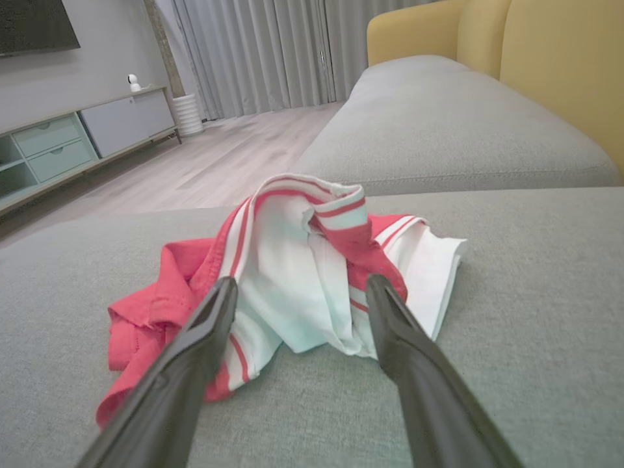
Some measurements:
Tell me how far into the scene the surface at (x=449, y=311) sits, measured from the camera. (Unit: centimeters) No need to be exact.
20 cm, roughly.

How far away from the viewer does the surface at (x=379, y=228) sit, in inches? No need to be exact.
Depth: 10 in.

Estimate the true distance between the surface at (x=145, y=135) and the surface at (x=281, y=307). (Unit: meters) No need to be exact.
Around 2.81 m, point to point.

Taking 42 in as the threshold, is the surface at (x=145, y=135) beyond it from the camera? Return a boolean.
true

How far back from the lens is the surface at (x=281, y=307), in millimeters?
Around 184 mm.

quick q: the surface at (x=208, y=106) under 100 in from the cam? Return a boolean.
false

